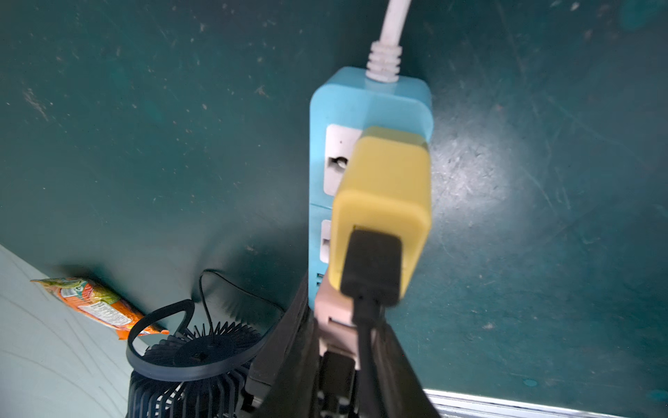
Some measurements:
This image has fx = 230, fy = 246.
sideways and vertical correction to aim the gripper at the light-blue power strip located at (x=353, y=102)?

Right by 0.004 m; up by 0.081 m

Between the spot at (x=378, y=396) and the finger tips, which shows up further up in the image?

The finger tips

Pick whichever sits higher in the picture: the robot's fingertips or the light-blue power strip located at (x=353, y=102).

The light-blue power strip located at (x=353, y=102)

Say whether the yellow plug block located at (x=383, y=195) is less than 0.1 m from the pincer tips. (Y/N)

Y

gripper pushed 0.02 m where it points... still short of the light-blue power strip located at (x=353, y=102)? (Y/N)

Y

